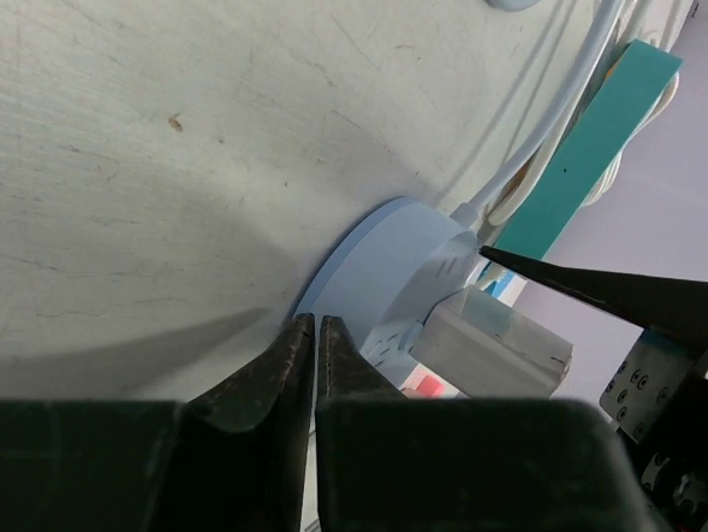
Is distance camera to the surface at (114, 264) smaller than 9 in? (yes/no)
yes
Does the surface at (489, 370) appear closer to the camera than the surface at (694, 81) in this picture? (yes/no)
yes
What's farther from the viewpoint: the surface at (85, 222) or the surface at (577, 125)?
The surface at (577, 125), by depth.
